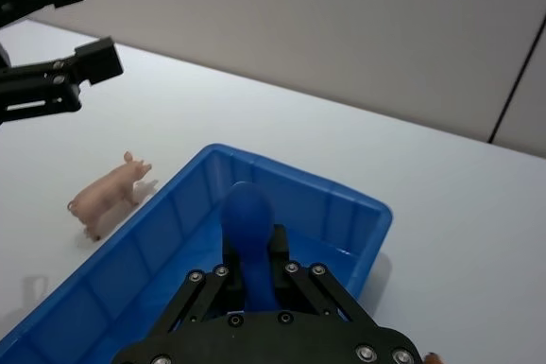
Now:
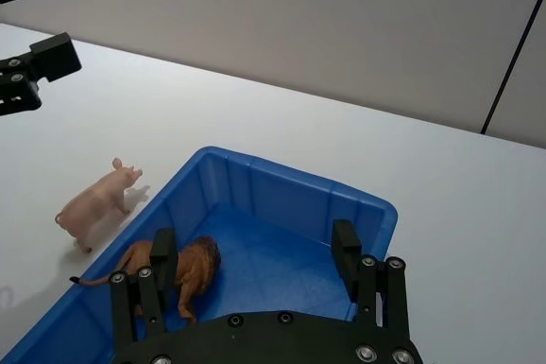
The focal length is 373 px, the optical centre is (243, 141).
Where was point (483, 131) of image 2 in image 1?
[490, 141]
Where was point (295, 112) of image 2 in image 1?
[302, 115]
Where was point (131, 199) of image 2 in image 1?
[140, 191]
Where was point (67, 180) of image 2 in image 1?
[80, 171]
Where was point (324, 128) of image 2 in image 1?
[330, 131]
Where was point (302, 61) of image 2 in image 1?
[312, 65]
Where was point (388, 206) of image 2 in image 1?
[384, 208]
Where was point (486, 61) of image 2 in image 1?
[494, 71]
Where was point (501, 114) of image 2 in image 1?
[507, 124]
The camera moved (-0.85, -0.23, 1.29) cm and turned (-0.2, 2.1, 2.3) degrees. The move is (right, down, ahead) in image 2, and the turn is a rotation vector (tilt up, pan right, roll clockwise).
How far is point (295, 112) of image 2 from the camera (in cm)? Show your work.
Same point in image 1: (302, 115)
Lens distortion: small
Without the rotation = (302, 115) rotated by (0.2, -2.1, -2.3) degrees = (287, 112)
Shift in x = 287 − 295 = -8 px, too small to triangulate
Depth by eye ≈ 49.5 cm
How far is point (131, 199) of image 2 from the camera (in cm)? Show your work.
Same point in image 1: (140, 191)
Lens distortion: small
Without the rotation = (140, 191) rotated by (0.2, -2.1, -2.3) degrees = (127, 195)
Shift in x = 127 − 131 = -4 px, too small to triangulate
Depth by eye ≈ 40.7 cm
